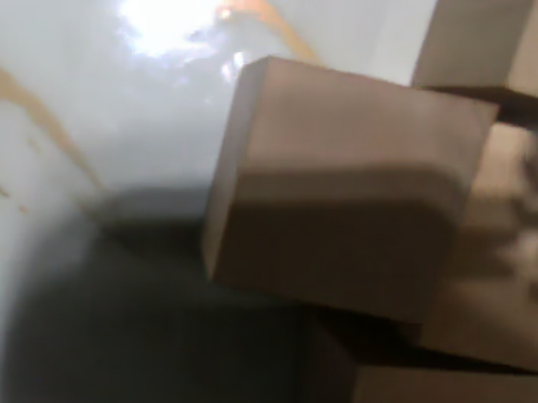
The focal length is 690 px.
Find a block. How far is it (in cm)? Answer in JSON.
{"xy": [348, 160], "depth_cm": 17.2}
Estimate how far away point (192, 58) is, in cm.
22.3
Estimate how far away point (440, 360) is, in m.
0.18
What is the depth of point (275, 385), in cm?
25.2
